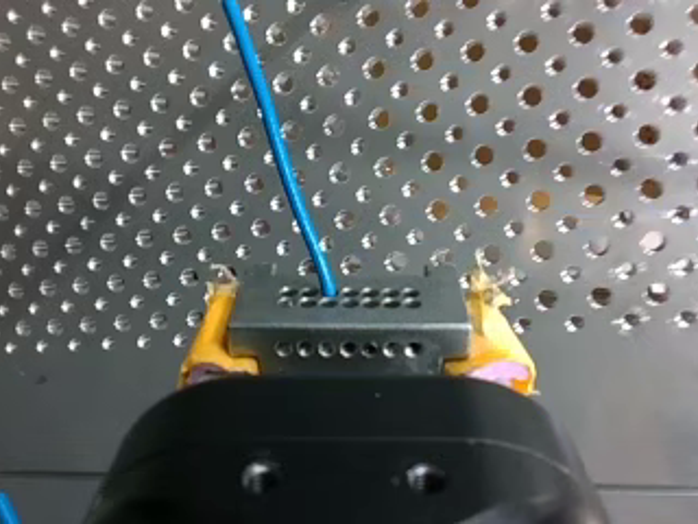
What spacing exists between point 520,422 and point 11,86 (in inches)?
12.81

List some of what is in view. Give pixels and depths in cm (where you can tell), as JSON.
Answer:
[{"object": "blue cable", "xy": [278, 153]}, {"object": "black connector", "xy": [345, 328], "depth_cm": 11.4}]

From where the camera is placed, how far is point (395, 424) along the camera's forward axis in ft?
0.26

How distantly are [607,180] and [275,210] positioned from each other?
0.467ft

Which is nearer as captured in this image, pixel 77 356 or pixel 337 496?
pixel 337 496

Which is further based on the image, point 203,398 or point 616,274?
point 616,274

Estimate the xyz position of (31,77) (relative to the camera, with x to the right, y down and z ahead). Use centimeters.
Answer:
(-15.4, -8.9, 32.3)

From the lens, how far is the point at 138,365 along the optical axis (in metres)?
0.33

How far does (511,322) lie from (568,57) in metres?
0.11

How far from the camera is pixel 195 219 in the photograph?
31.0 cm

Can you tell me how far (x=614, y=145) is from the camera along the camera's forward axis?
0.863 feet

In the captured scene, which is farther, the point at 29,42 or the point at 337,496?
the point at 29,42

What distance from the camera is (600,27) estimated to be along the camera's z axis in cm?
25.3

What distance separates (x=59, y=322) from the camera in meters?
0.34

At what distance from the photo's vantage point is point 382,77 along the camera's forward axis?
28.0 cm

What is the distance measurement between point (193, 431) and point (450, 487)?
1.24 inches

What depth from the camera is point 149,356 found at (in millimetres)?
323

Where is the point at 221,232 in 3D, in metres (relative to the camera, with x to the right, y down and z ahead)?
(-0.060, -0.014, 0.310)
